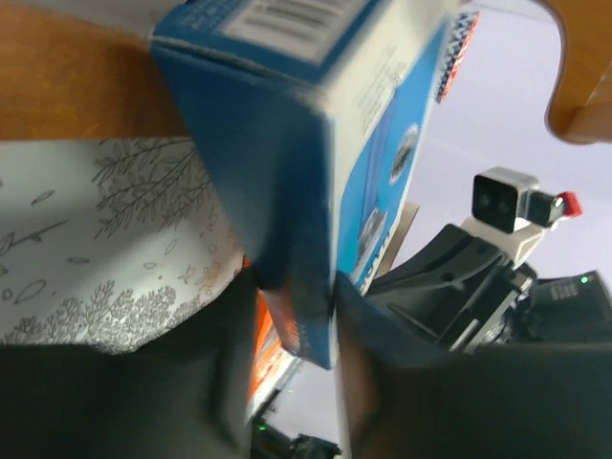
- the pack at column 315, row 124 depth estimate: 7 cm
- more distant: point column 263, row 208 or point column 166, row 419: point column 263, row 208
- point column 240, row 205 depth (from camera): 10 cm
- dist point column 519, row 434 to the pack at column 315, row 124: 5 cm
